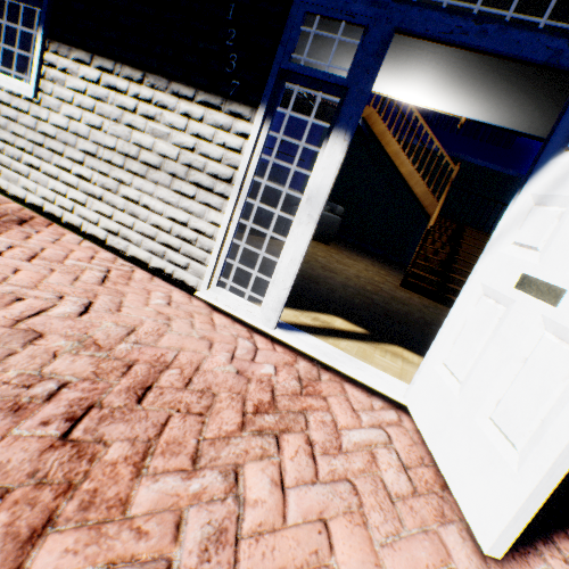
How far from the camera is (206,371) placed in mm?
2166

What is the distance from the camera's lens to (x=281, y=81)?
2659 mm

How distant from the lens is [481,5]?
11.7 feet

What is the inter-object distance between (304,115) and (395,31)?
10.3 m

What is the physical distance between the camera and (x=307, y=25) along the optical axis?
5380mm

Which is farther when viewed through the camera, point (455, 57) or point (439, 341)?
point (455, 57)

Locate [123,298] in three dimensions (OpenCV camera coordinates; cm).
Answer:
(-119, 11, 263)

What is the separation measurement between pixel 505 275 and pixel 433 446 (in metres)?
1.04

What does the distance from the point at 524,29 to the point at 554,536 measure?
9.32ft

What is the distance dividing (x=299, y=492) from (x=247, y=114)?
8.17 feet

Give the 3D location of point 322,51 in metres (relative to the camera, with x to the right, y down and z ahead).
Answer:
(0.62, -3.83, 6.14)

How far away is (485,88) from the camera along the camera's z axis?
17.2 ft

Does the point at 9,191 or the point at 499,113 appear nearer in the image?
the point at 9,191

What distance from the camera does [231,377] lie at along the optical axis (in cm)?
222

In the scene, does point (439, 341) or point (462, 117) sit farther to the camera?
point (462, 117)

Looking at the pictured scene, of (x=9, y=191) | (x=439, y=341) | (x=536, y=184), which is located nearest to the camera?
(x=536, y=184)

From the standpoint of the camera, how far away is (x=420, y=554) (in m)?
1.51

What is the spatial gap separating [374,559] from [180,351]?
4.85 ft

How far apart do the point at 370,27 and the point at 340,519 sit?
278cm

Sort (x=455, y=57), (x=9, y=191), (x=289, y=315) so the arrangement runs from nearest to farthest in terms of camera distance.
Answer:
(x=289, y=315), (x=9, y=191), (x=455, y=57)

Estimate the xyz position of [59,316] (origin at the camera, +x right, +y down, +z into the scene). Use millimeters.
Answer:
(-1317, 192, 2082)

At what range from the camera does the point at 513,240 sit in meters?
2.09

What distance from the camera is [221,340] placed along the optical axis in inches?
103
